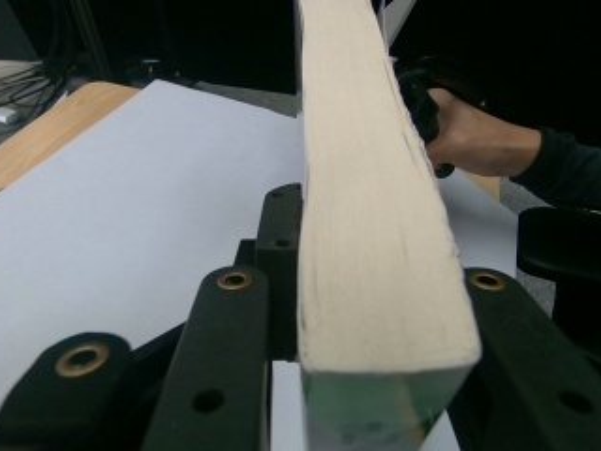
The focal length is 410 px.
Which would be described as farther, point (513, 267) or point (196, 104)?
point (196, 104)

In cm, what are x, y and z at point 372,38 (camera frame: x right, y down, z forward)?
(2.2, -5.6, 12.1)

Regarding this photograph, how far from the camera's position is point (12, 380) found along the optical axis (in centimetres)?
29.5

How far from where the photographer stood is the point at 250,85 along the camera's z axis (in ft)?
5.07

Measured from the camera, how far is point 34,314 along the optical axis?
33.0 cm

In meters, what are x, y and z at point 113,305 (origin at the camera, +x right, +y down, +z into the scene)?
(-0.153, 0.066, 0.337)

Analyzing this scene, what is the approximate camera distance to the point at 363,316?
6.0 cm

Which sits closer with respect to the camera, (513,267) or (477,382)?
(477,382)

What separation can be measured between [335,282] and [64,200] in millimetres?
434

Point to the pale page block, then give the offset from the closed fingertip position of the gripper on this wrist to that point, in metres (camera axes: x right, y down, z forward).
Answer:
[374,207], offset (0.001, -0.005, -0.038)

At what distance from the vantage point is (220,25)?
1400 mm

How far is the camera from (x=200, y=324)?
66mm

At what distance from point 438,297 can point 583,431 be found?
23 mm

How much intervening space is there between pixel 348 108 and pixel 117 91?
608 mm

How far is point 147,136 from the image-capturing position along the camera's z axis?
49.8 cm

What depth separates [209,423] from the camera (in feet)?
0.16

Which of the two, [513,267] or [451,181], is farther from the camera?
[451,181]

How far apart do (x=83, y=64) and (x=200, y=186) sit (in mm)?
1663
